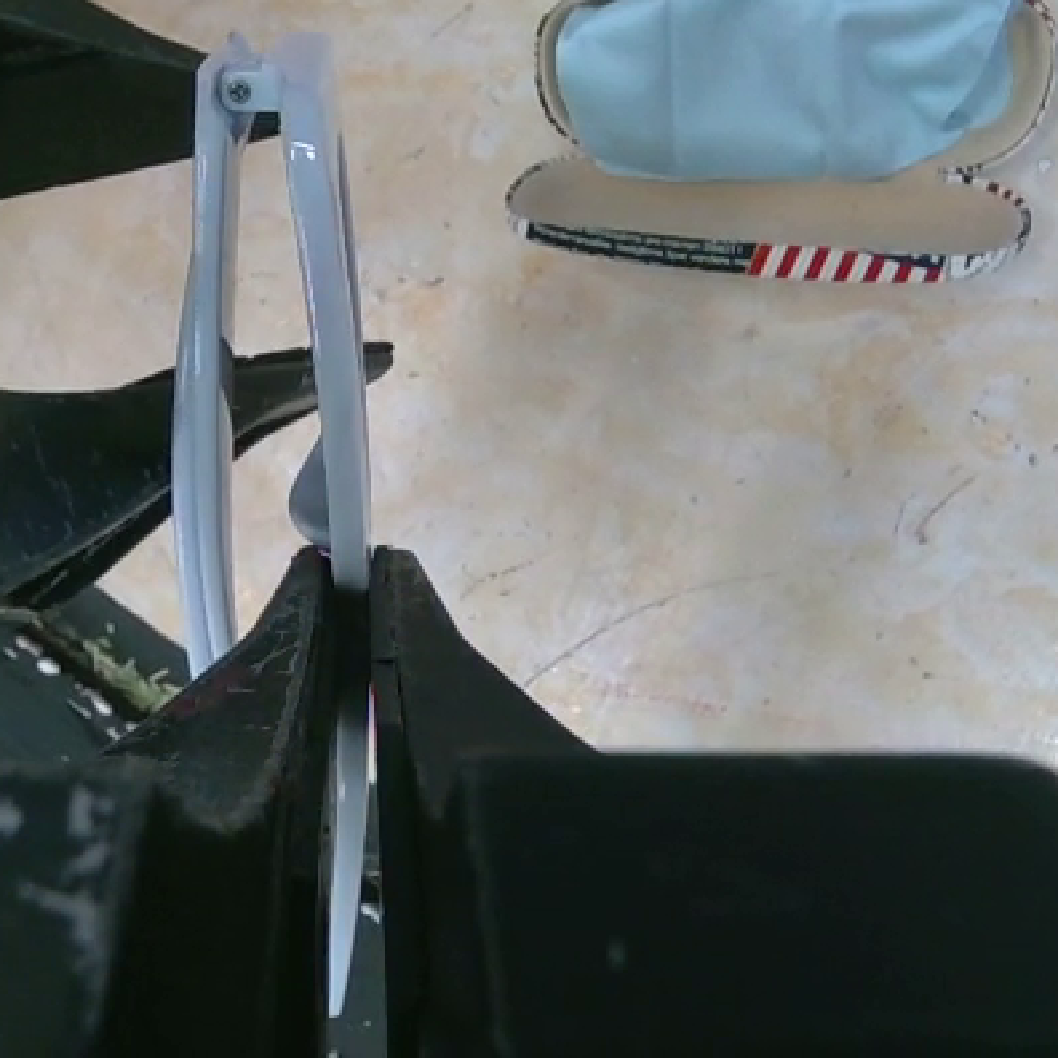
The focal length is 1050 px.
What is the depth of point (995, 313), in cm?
33.4
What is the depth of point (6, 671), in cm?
48.9
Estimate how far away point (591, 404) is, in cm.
38.6
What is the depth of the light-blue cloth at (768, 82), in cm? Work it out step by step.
True span ≈ 13.7 cm
Edges: (560, 91), (1011, 72)
Span in pixels = sqrt((1011 - 560)^2 + (91 - 72)^2) = 451 px
Distance from the camera = focal length * true span / span in pixels = 1050 * 13.7 / 451 = 31.9 cm
